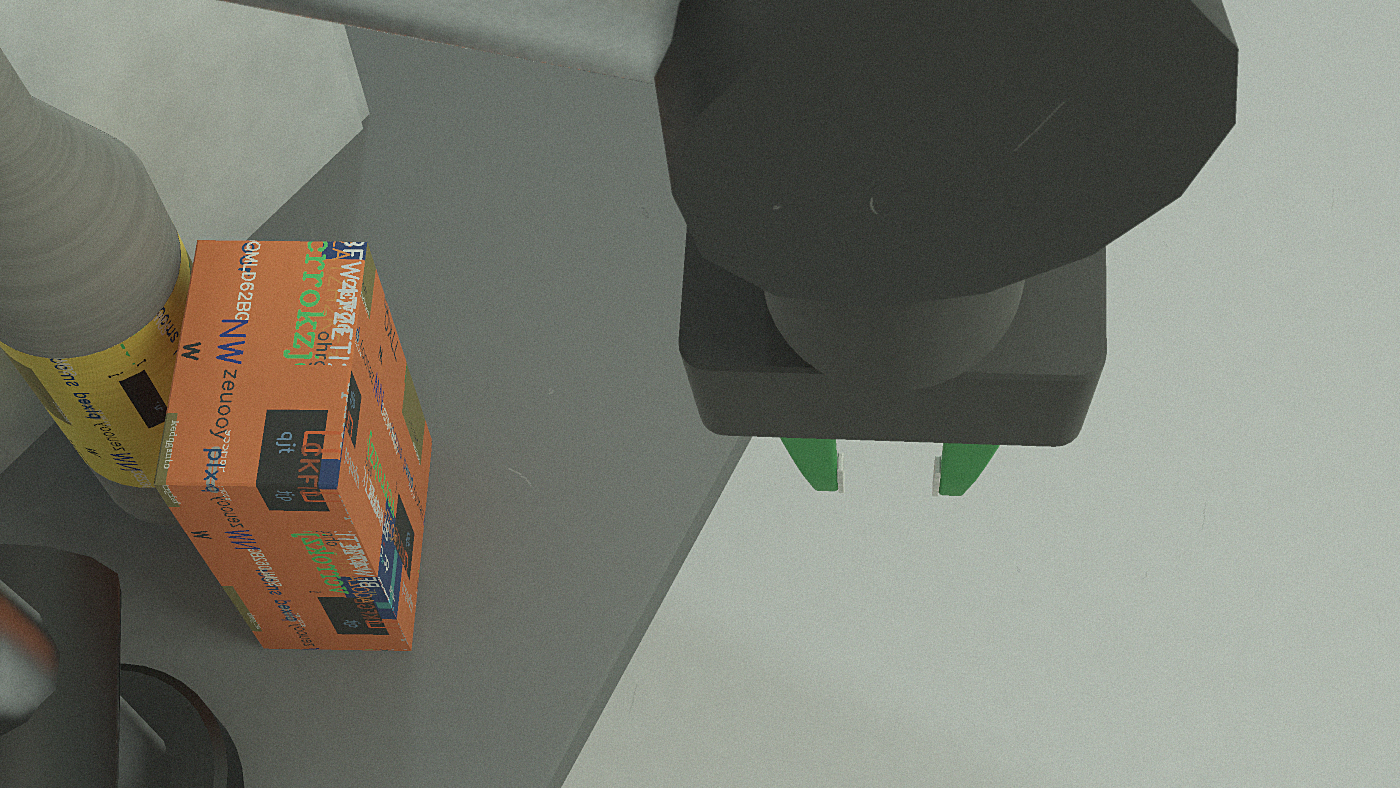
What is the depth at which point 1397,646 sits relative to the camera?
4.730 feet

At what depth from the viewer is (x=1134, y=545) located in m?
1.49

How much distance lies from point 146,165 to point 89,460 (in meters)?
0.12

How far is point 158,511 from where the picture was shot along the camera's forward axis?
0.76 metres

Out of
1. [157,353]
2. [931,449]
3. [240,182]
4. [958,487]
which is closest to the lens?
[958,487]

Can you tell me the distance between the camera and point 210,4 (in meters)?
0.72

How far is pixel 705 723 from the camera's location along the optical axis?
1418 mm

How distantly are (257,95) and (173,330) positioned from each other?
0.16 m

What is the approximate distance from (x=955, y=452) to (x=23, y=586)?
1.003 feet

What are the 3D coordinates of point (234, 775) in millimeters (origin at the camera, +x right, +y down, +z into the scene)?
(-182, 149, 697)

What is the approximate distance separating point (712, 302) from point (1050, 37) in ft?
0.56

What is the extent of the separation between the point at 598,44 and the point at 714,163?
0.075 feet

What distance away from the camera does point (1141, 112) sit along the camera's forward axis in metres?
0.23

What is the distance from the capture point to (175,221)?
0.78 meters

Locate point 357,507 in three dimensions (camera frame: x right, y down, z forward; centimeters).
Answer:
(-12.1, 4.0, 63.0)

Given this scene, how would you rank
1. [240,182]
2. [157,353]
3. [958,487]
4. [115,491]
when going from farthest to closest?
1. [240,182]
2. [115,491]
3. [157,353]
4. [958,487]

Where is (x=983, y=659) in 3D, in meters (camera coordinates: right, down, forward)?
(0.229, 0.214, 1.440)

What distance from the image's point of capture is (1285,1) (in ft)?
5.74

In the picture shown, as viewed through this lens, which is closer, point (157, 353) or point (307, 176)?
point (157, 353)

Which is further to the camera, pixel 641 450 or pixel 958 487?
pixel 641 450

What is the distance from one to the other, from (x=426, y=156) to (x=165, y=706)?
29.6cm

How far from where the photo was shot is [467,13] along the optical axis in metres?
0.23

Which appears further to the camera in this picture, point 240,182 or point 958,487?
point 240,182
